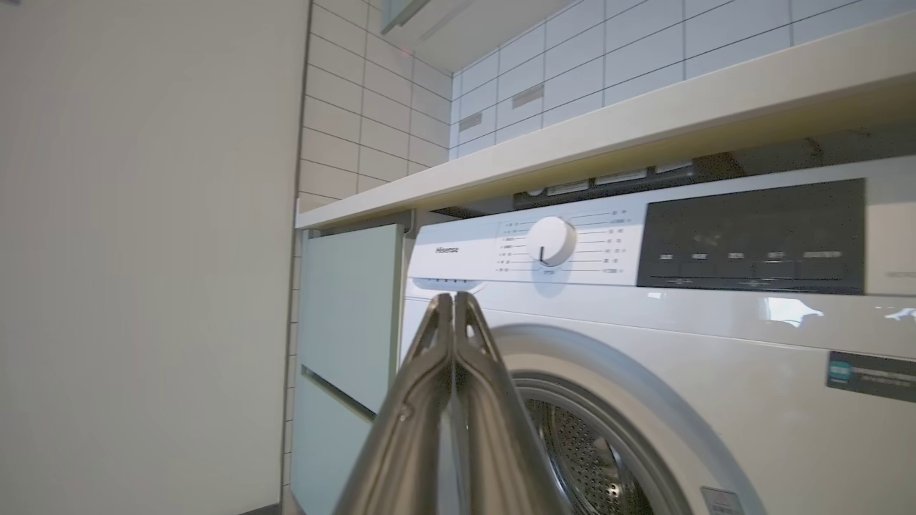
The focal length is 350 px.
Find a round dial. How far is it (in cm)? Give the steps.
Position in the image: (549, 241)
Endpoints: (538, 260), (565, 221)
Size in pixels = √((565 − 538)² + (260 − 221)²) = 47 px
Actual size ≈ 5.4 cm
Depth = focal length × actual size ÷ size in pixels = 350 × 5.4 ÷ 47 = 40.2 cm
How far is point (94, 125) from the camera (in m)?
0.793
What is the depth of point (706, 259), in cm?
28.7
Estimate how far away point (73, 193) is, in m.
0.783
